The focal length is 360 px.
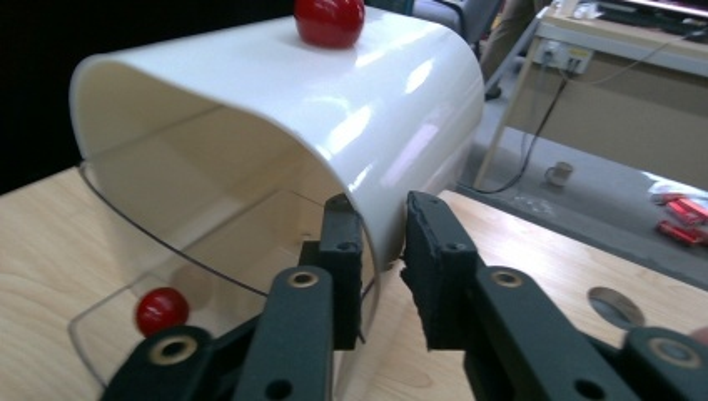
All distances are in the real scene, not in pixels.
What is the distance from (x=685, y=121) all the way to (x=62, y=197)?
1.551 meters

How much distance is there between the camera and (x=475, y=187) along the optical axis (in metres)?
1.716

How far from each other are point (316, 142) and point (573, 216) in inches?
73.39

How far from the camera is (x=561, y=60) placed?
46.94 inches

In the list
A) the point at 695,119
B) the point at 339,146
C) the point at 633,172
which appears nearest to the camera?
the point at 339,146

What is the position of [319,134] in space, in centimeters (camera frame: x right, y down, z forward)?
(-0.8, -1.6, 9.1)

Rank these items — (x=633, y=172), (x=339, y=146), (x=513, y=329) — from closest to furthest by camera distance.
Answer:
1. (x=513, y=329)
2. (x=339, y=146)
3. (x=633, y=172)

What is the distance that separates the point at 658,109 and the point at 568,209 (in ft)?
2.086

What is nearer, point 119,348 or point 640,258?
point 119,348

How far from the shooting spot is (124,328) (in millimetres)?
255

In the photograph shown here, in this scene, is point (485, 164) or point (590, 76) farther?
point (485, 164)

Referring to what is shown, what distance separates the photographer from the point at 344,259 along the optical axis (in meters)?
0.076

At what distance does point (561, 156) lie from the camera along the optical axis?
209.5cm

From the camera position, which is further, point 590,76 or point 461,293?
point 590,76

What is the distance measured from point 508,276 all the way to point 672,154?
151.8cm

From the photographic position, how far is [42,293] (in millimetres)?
271

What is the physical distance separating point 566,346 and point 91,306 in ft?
1.038

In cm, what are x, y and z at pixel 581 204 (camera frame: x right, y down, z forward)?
(109.6, 2.2, 173.1)

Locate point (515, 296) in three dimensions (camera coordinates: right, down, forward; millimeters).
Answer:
(29, 17, 65)

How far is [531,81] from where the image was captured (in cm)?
128.0

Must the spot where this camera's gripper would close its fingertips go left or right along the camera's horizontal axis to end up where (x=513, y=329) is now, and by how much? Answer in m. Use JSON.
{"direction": "right", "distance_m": 0.016}

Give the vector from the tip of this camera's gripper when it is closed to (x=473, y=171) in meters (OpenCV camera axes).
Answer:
(0.582, -0.149, 1.676)

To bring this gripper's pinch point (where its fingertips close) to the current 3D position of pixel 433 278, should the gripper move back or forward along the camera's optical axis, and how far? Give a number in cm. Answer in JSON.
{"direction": "back", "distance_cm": 3.5}

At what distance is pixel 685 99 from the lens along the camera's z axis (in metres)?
1.102

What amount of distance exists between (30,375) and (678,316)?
1.701 ft

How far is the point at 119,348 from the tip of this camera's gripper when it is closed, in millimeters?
233

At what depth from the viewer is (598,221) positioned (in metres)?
1.643
